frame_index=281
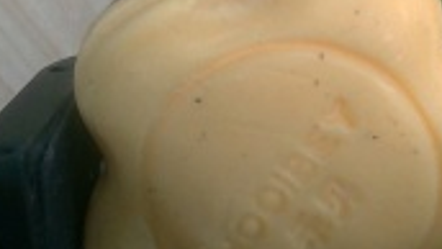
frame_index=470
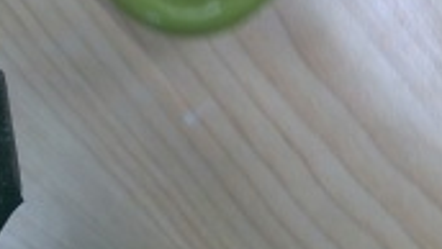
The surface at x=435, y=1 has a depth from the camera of 6.2 in.
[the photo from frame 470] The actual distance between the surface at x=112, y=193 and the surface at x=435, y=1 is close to 4.4 in.
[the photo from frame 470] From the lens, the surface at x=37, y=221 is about 6.7 in away.
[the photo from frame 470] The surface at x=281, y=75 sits 6.4 in from the camera.
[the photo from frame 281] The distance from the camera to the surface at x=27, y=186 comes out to 2.5 in.
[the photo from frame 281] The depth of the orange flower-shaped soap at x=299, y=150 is 2.2 in.
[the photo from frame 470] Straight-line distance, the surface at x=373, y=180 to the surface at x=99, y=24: 3.7 in.
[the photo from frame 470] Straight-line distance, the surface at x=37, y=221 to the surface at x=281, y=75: 3.3 in.
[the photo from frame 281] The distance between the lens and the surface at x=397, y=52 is 2.2 in.
